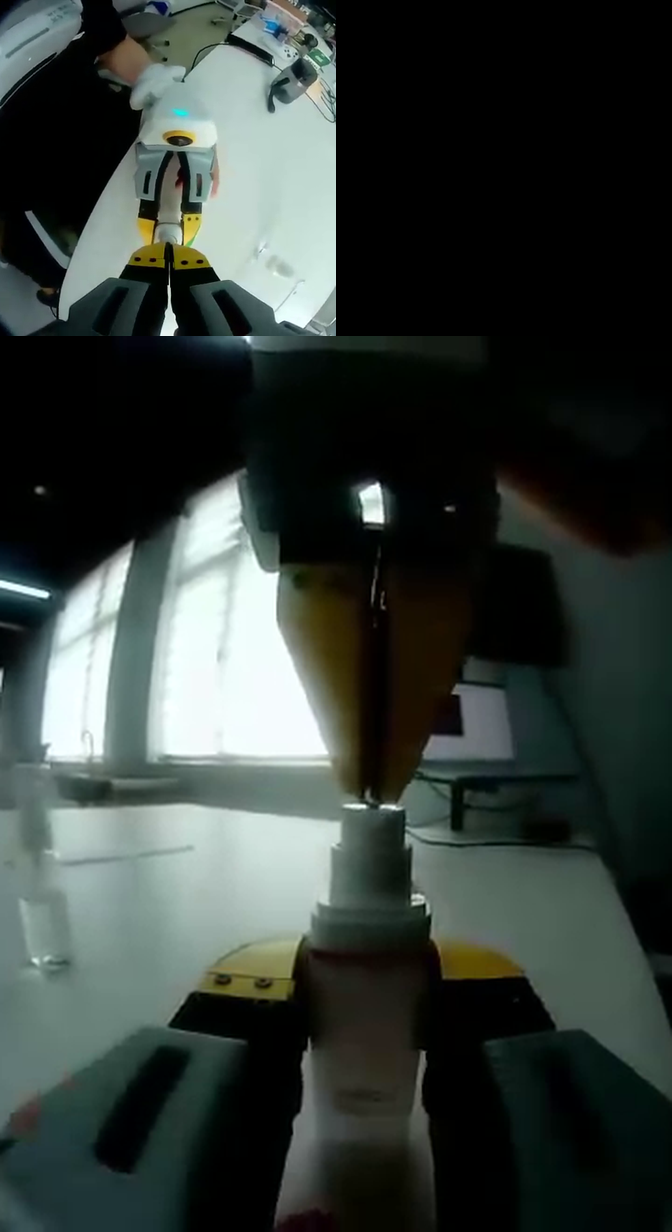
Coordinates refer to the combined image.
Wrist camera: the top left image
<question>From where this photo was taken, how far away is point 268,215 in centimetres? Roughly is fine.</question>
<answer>23 cm.</answer>
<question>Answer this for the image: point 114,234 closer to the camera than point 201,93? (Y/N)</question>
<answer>Y.</answer>
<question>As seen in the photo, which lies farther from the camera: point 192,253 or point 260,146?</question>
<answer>Point 260,146.</answer>
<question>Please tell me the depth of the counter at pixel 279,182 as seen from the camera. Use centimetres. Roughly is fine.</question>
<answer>24 cm.</answer>
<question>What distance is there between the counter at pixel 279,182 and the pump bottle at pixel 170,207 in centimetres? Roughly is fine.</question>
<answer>23 cm.</answer>
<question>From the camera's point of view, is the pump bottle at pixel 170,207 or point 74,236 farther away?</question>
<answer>Point 74,236.</answer>
